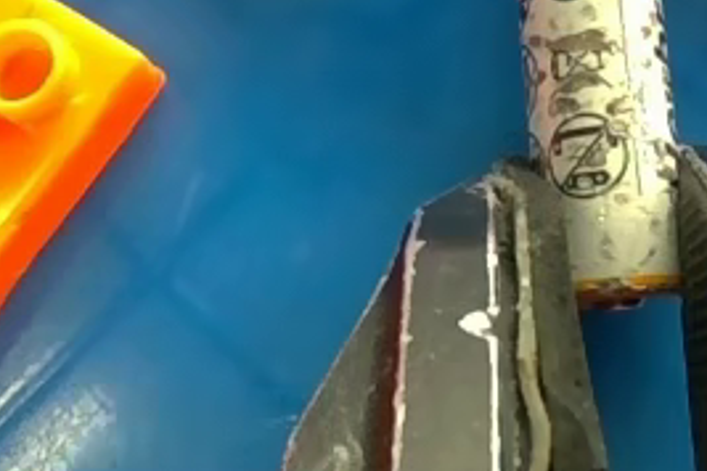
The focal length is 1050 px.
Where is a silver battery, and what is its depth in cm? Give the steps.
Position in the image: (583, 9)
Edge pixels: (525, 62), (665, 48)
Size in pixels = sqrt((665 - 525)**2 + (62 - 48)**2) = 141 px
True size ~ 1.3 cm
Distance from the camera = focal length * true size / size in pixels = 1050 * 1.3 / 141 = 9.7 cm
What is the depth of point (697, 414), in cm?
8.3
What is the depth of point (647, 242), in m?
0.089
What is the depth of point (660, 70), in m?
0.095
